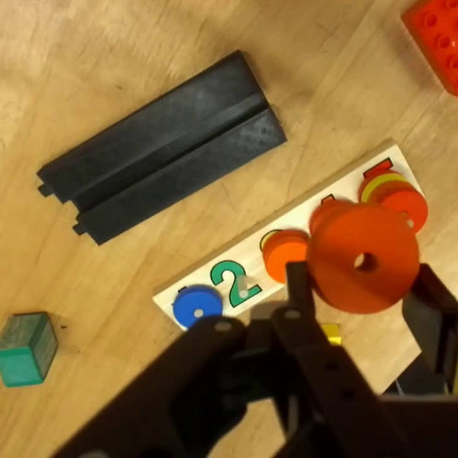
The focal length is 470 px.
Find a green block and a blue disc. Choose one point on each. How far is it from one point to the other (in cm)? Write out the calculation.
Green block: at (25, 345), depth ≈ 32.4 cm
Blue disc: at (198, 298), depth ≈ 34.5 cm
Gap in the image plane ≈ 12.0 cm
Depth gap = 34.5 - 32.4 = 2.1 cm
Distance = sqrt(gap in the image plane^2 + depth gap^2) = sqrt(12.0^2 + 2.1^2) = 12.2 cm
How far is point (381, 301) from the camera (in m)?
0.154
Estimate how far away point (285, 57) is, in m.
0.295
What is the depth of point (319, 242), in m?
0.153
